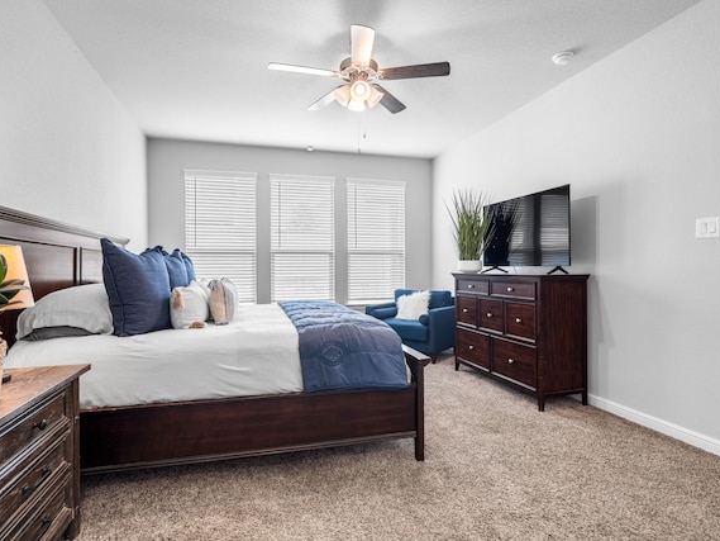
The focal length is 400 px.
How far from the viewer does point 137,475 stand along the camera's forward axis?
6.83ft

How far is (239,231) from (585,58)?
4.08 metres

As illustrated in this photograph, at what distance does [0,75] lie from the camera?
2033 millimetres

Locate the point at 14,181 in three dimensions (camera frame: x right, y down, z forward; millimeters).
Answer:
(-1858, -475, 2165)

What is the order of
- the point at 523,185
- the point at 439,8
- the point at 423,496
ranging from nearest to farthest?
1. the point at 423,496
2. the point at 439,8
3. the point at 523,185

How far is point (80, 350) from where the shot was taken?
1920 mm

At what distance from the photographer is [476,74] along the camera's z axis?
3.29m

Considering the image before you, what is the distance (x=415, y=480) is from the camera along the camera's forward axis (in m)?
2.03

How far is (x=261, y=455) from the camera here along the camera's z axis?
213 centimetres

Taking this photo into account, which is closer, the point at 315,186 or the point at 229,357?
the point at 229,357

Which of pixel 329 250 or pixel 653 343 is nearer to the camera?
pixel 653 343

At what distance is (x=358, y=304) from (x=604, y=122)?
3.59 meters

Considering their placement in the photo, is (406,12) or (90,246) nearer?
(406,12)

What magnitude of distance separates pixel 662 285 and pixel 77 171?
13.6 feet

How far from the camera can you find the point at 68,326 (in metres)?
2.13

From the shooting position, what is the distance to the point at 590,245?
10.5ft

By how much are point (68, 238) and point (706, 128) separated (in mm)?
4130

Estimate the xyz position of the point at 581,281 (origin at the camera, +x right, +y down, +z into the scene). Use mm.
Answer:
(1745, 92, 3165)

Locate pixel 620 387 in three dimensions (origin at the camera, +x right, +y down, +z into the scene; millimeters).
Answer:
(1916, 858, 2952)

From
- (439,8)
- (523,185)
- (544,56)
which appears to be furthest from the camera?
(523,185)

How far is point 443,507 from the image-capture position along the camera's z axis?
1.81 meters

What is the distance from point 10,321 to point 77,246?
92cm

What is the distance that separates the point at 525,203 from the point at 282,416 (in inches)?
107
